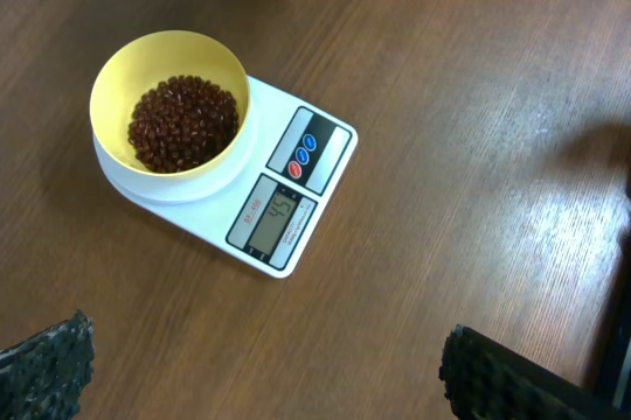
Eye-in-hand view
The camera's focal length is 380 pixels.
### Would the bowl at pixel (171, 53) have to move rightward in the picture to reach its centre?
yes

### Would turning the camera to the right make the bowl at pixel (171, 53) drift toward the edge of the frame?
yes

